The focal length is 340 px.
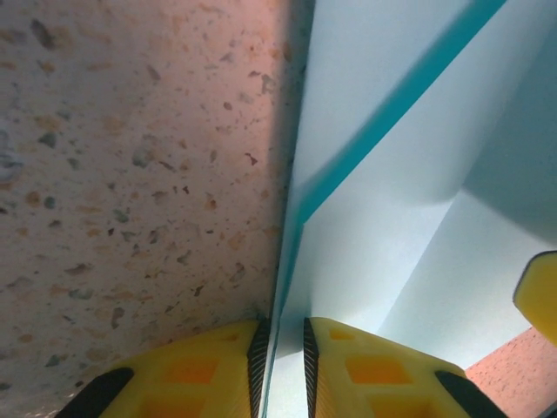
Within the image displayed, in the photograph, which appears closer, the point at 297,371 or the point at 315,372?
the point at 315,372

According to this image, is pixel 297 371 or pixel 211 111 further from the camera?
pixel 297 371

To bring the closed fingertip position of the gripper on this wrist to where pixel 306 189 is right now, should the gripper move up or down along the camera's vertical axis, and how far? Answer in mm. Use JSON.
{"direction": "up", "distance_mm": 39}

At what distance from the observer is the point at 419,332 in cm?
13.8

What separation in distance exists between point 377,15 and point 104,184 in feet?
0.21

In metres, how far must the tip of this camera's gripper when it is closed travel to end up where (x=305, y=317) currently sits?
0.008

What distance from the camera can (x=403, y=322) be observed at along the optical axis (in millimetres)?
128

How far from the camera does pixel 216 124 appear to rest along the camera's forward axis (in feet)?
0.21

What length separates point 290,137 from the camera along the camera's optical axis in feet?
0.24

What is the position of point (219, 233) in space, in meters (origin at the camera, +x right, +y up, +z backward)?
(-0.013, -0.006, -0.075)

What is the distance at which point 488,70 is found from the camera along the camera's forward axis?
9.2 cm

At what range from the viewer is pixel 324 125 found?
0.07m

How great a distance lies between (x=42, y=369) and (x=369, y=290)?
0.09 meters

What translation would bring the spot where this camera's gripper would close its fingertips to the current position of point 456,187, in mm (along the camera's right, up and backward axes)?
(55, 41, -14)

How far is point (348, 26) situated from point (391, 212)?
50 millimetres

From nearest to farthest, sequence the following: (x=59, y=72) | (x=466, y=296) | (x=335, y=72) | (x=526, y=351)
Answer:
(x=59, y=72), (x=335, y=72), (x=466, y=296), (x=526, y=351)

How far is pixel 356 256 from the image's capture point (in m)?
0.10

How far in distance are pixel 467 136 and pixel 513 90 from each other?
0.072 ft

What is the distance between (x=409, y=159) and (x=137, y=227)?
70 millimetres

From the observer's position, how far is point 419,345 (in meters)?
0.14

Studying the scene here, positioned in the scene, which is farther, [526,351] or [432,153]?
[526,351]

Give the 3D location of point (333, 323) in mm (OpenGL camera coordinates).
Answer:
(14, -28, -83)

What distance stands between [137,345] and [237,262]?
0.03 meters

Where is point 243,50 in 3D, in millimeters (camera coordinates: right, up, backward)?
(-7, 29, -62)

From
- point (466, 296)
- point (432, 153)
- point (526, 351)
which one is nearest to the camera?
point (432, 153)

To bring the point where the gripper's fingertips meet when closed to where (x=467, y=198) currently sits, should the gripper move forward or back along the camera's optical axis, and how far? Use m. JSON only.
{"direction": "forward", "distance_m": 0.020}

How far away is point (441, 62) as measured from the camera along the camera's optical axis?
8.3cm
